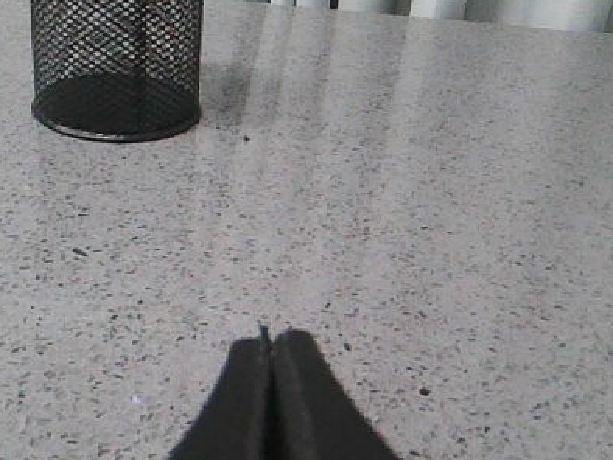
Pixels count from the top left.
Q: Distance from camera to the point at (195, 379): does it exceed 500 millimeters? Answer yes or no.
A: No.
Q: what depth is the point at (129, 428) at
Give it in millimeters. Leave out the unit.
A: 202
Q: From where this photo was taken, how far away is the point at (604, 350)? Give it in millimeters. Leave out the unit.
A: 256
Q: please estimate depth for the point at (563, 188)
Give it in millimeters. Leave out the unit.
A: 356
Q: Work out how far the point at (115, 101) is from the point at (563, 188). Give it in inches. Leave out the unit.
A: 8.2
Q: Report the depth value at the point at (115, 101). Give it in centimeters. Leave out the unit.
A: 34.1
